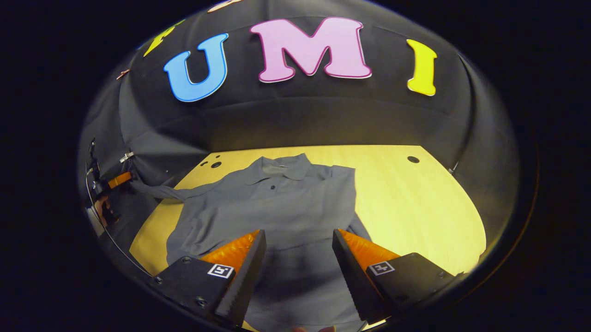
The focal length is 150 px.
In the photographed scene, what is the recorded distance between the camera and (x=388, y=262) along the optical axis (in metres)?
0.063

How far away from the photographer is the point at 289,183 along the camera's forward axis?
41.4 cm

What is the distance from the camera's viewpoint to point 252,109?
0.482 metres

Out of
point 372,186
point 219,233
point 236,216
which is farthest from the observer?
point 372,186

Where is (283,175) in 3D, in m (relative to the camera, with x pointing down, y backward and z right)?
(0.017, -0.450, -0.032)

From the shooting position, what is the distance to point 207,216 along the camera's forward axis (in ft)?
0.981

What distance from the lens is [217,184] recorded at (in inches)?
17.33

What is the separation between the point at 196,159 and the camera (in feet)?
2.130

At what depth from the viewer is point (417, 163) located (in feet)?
1.386

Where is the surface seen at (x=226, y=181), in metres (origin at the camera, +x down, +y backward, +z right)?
(0.040, -0.449, -0.218)

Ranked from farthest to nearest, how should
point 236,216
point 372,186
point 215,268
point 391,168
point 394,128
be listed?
point 394,128
point 391,168
point 372,186
point 236,216
point 215,268

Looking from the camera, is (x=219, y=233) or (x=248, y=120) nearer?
(x=219, y=233)

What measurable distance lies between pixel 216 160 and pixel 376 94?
2.337 ft

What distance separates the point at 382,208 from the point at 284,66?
0.518 m

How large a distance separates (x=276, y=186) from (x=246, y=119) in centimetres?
31.7

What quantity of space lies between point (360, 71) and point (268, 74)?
0.288 m

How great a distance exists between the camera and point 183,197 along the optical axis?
37.7 cm

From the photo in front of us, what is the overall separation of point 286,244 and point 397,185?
0.341 metres

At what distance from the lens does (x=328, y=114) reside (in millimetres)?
482

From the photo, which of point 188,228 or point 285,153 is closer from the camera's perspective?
point 188,228

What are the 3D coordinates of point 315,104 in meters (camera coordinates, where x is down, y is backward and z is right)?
(-0.252, -0.456, 0.070)

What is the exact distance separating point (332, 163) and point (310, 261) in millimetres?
358

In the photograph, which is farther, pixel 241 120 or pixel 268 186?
pixel 241 120
